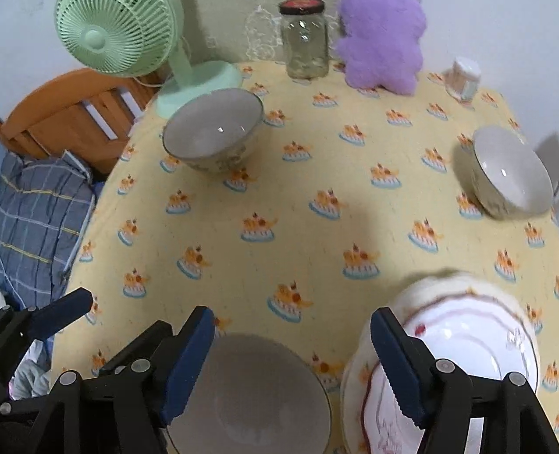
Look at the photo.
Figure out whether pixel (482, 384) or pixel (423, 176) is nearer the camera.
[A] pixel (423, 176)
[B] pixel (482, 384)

[B] pixel (482, 384)

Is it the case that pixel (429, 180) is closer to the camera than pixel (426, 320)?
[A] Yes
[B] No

[B] No

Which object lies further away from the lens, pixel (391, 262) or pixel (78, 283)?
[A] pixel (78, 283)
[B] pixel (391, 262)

[A] pixel (78, 283)

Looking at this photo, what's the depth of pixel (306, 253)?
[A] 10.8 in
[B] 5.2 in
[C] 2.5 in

[A] 10.8 in

